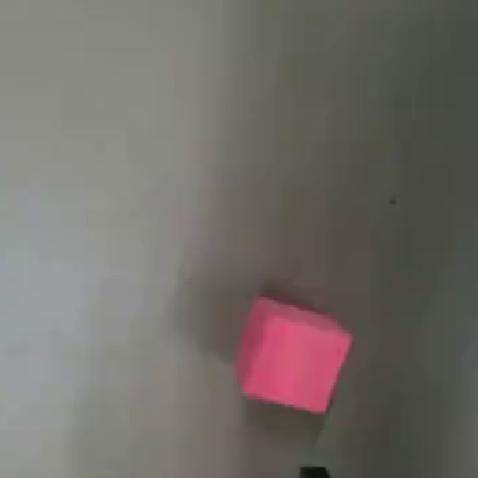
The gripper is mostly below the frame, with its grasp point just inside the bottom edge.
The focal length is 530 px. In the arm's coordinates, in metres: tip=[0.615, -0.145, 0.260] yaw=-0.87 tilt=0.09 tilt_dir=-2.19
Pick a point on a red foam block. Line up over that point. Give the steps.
Red foam block: pixel (292, 355)
Where the gripper would land: (161, 295)
Error right in the picture ≈ 0.089 m
Error up in the picture ≈ -0.028 m
Picture right, in the arm's axes = (cos(yaw), sin(yaw)) = (cos(-0.87), sin(-0.87)) = (0.645, -0.764)
Picture up, in the arm's axes = (-sin(yaw), cos(yaw)) = (0.764, 0.645)
Move = error right * picture right + error up * picture up = 0.089 * (0.645, -0.764) + (-0.028) * (0.764, 0.645) = (0.036, -0.086) m
Goal = tip + move = (0.615, -0.145) + (0.036, -0.086) = (0.651, -0.231) m
Length of the move = sqrt(0.036^2 + (-0.086)^2) = 0.093 m
Lined up before the move (within 0.02 m)? 0.093 >= 0.02, so no
